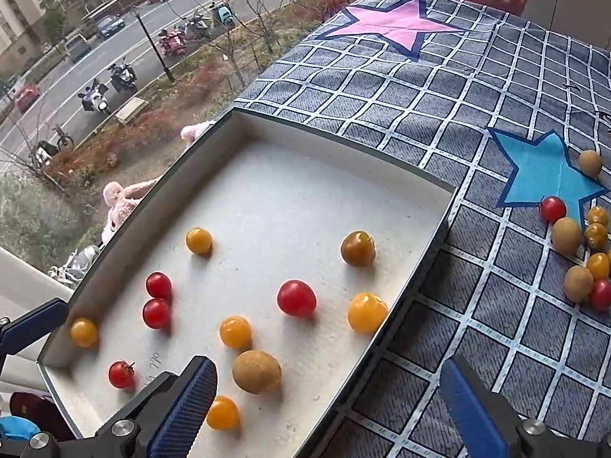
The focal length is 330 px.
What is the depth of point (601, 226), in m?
0.188
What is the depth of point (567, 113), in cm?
26.0
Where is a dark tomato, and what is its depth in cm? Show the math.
Position in the image: (358, 247)
Edge pixels: (358, 230), (358, 267)
Size in the image = 267 - 230 = 37 px
Real size ≈ 2.4 cm
Distance from the camera = focal length · real size / size in the image = 330 · 2.4 / 37 = 21.4 cm
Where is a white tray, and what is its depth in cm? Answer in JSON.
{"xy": [393, 270], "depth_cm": 21.7}
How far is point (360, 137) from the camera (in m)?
0.271
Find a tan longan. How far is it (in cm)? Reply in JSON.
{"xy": [257, 371], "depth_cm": 17.6}
